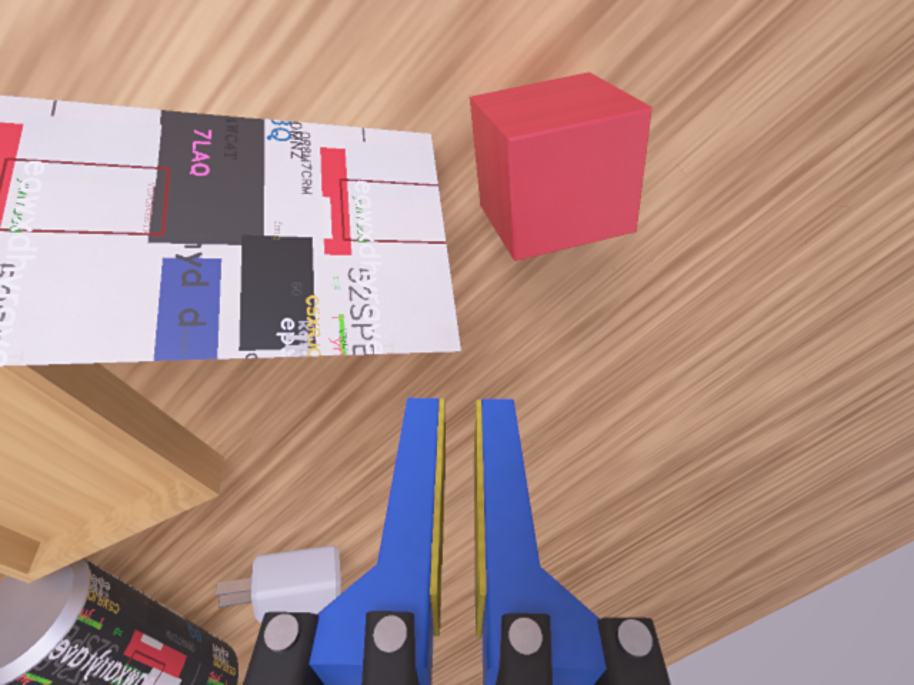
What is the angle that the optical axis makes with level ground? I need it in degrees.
48
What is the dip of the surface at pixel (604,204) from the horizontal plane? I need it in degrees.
0
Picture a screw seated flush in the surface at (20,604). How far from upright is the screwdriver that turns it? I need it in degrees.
90
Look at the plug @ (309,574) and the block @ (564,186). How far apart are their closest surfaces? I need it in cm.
20.5
